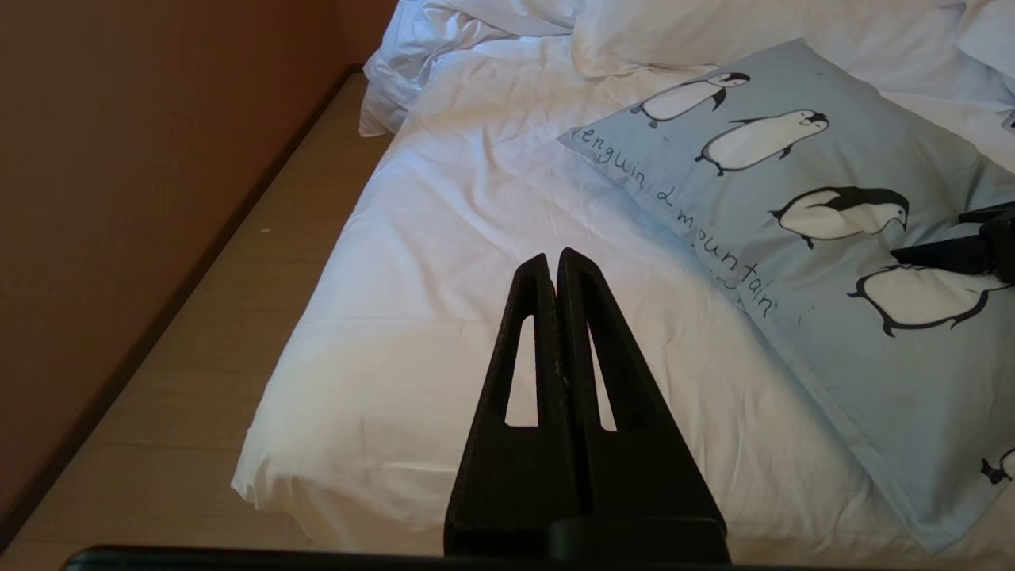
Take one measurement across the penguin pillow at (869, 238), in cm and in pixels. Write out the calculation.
Actual size ≈ 24.1 cm
Edges: (764, 333), (972, 146)
Size in the image = √((972 - 764)² + (333 - 146)²) = 280 px
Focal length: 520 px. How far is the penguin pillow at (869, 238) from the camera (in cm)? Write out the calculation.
Depth = focal length · actual size / size in the image = 520 · 24.1 / 280 = 44.8 cm
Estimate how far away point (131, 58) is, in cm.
122.5
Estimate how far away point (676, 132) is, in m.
0.595
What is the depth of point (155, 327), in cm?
128.8
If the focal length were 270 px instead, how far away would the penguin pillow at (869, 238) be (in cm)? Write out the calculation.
Depth = focal length · actual size / size in the image = 270 · 24.1 / 280 = 23.2 cm
